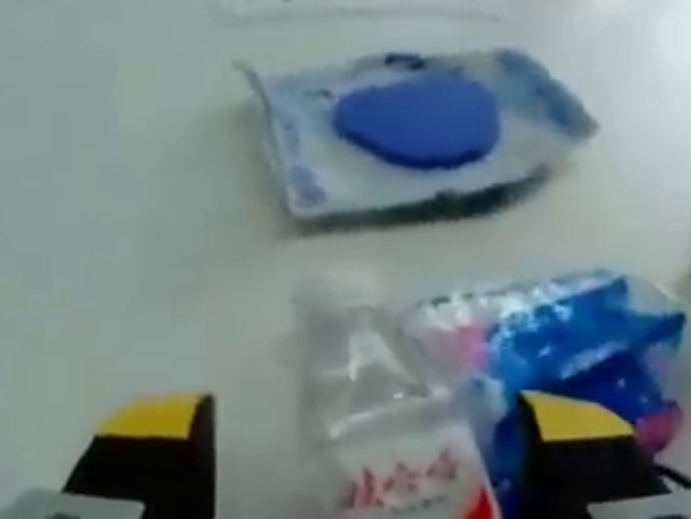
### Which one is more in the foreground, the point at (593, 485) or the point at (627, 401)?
the point at (593, 485)

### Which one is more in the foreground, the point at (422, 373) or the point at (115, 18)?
the point at (422, 373)

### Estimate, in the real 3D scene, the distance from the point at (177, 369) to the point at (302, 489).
6.6 centimetres

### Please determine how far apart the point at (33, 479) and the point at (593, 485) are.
17.9 centimetres

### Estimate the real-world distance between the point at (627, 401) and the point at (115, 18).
41.2 centimetres

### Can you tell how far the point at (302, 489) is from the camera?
15.3 centimetres

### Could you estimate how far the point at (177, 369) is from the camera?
16.8 centimetres

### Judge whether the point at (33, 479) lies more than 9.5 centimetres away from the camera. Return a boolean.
true

